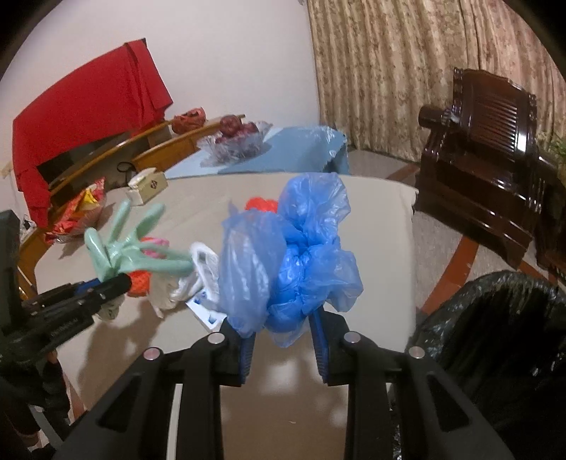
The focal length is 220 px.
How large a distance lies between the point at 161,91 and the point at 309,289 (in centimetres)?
153.7

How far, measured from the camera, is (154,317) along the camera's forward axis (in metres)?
0.242

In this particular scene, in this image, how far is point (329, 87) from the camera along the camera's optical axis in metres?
1.950

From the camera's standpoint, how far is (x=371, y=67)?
1.444 m

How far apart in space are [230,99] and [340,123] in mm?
1231

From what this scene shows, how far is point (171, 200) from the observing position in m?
0.524

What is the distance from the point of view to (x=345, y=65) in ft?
5.312

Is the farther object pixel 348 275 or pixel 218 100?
pixel 218 100

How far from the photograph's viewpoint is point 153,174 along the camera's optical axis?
57.9 cm

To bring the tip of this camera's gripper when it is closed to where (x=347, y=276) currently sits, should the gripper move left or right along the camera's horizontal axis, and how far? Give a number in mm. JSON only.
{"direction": "right", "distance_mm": 26}

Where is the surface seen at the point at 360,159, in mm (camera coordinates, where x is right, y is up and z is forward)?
(731, 780, 1867)

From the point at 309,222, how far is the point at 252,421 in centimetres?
17.3

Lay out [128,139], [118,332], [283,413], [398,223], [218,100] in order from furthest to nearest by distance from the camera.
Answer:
[218,100] → [128,139] → [398,223] → [118,332] → [283,413]

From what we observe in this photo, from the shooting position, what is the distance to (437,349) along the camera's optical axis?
0.131 meters

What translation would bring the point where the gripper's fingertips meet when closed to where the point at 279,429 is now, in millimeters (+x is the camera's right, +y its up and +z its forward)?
(-4, -121, 3)

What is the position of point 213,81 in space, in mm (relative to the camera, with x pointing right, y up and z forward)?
(-582, 1346, 1399)

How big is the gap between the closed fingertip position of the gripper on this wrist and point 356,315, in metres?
0.117

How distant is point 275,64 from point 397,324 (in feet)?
7.712

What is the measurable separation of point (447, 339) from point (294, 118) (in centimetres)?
241.9

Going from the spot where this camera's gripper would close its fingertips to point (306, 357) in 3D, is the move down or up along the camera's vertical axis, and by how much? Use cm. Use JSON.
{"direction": "down", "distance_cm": 7.3}

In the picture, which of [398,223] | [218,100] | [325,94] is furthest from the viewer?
[325,94]

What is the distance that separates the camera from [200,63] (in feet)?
4.049

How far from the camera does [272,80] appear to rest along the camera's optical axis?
1719mm

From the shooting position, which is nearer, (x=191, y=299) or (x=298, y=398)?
(x=298, y=398)

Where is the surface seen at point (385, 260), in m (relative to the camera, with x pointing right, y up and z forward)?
(0.133, -0.025, 0.259)

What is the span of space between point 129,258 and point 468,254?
4.093 ft

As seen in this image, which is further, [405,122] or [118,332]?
[405,122]
